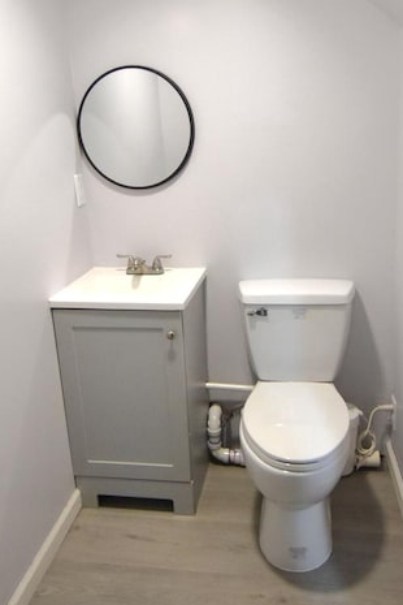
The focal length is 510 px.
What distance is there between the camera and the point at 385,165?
1893mm

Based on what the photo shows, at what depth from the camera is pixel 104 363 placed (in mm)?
1852

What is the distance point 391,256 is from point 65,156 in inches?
52.8

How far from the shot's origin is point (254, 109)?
1.90 meters

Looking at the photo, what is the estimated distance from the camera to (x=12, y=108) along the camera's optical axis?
61.5 inches

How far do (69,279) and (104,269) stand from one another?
0.74 ft

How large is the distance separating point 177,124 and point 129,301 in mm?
740

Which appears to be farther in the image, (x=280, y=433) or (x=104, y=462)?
(x=104, y=462)

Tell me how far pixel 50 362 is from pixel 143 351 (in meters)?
0.33

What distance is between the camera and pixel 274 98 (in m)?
1.88

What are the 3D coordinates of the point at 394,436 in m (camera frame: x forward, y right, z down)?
(2.11, 0.81, 0.55)

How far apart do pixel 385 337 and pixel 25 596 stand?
160 cm

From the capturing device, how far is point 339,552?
1.77 metres

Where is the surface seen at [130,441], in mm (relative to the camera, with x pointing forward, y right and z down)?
(1942, -261, 518)

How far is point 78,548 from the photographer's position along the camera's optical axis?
189 cm

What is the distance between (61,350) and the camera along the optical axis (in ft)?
6.09

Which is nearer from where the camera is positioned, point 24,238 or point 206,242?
point 24,238

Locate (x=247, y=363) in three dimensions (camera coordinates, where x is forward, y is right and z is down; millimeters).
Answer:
(2248, 211, 264)

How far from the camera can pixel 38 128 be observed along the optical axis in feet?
5.66

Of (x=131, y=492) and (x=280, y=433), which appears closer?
(x=280, y=433)

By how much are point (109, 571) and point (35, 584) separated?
24 centimetres
